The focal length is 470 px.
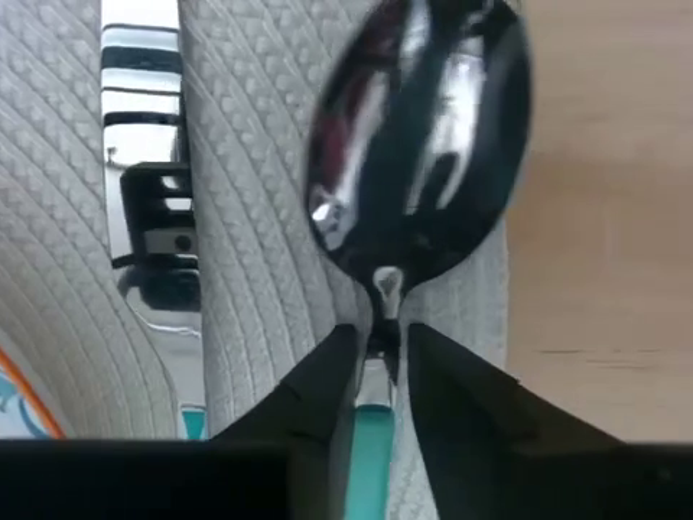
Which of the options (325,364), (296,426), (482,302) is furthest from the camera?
(482,302)

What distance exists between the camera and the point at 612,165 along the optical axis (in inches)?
3.71

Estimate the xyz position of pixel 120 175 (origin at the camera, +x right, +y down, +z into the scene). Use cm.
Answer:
(-4.3, -1.6, 8.8)

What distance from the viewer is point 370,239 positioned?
8.5cm

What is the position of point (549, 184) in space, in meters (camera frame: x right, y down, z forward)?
(0.041, -0.015, 0.095)

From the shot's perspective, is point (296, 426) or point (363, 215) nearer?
point (296, 426)

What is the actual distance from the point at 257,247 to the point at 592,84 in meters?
0.07

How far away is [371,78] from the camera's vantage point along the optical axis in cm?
7.6

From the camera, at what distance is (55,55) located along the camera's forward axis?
0.08 m

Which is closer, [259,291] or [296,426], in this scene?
[296,426]

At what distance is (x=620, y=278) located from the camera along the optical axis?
10.5cm

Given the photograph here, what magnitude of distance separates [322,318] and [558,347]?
57 millimetres

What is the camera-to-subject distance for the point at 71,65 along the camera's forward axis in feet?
0.27

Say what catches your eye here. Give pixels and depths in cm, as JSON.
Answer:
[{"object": "knife", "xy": [142, 145], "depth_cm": 8.6}, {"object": "spoon", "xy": [419, 130], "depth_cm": 7.7}]

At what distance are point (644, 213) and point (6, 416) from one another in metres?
0.14

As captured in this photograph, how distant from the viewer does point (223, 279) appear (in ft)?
0.32

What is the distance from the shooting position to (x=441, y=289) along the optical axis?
10.2 centimetres

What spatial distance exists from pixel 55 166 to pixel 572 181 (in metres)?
0.10
